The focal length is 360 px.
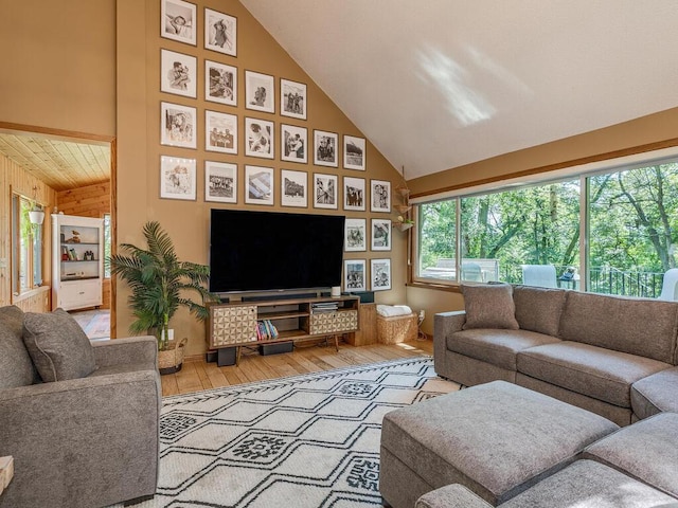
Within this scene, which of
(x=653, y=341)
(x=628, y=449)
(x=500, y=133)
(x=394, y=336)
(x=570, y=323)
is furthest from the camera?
(x=394, y=336)

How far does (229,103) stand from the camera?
3992mm

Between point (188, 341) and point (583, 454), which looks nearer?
point (583, 454)

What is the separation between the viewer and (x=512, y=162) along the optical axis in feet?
12.7

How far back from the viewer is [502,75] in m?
3.16

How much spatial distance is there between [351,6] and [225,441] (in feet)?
12.3

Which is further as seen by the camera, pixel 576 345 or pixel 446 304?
pixel 446 304

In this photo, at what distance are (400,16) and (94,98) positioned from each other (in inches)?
115

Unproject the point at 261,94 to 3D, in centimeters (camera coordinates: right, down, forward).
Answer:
(-90, -184, 418)

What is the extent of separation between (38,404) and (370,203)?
4.10 meters

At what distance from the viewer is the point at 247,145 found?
4.09 metres

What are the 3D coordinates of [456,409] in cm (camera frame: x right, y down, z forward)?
(54, 71, 166)

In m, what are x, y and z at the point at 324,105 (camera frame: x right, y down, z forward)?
(-0.18, -1.91, 4.64)

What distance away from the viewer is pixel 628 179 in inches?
122

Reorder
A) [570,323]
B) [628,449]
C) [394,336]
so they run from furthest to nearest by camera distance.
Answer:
[394,336]
[570,323]
[628,449]

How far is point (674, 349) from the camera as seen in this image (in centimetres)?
238

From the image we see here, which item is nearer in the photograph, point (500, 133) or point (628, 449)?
point (628, 449)

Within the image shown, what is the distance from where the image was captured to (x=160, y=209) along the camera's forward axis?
3.68 meters

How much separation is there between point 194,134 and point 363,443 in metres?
3.35

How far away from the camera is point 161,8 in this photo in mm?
3650

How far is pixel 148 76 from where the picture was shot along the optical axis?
3.60 meters

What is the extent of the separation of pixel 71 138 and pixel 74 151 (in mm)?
1990

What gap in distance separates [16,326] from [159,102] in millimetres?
2617
